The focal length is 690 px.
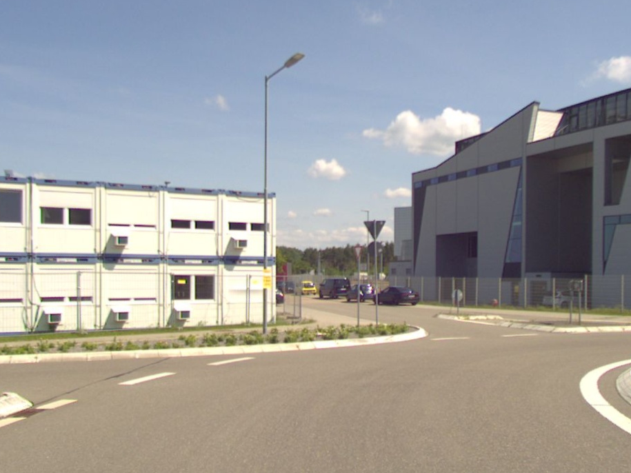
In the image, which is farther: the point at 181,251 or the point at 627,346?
the point at 181,251

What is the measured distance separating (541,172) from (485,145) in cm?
707

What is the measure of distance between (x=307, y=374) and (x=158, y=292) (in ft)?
53.6

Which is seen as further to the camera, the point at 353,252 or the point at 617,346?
the point at 353,252

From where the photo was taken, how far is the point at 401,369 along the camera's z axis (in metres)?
12.2

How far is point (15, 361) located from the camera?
1386 cm

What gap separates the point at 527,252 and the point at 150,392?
59.0 m

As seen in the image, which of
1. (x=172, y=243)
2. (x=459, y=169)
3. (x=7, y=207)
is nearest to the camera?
(x=172, y=243)

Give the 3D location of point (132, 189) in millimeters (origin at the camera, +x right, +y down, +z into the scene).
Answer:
(-7082, -1766, 26550)

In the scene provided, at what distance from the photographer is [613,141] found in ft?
186

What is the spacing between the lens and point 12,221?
98.0ft

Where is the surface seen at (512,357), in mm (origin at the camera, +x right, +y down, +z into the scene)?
(4115, 2479, 14432)

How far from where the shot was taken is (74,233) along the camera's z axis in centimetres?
2546

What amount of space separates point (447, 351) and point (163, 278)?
1430cm

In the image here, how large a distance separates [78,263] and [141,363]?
12.9 metres

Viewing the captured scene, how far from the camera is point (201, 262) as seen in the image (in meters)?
27.8

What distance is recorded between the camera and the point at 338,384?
33.1 ft

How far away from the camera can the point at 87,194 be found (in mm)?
25797

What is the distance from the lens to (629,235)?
5414 centimetres

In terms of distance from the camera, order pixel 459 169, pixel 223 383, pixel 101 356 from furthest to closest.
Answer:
pixel 459 169, pixel 101 356, pixel 223 383

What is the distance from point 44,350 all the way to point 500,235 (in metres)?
57.1

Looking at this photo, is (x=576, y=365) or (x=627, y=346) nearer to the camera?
(x=576, y=365)

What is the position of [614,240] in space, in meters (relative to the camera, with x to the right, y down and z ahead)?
(23.62, 0.40, 55.10)
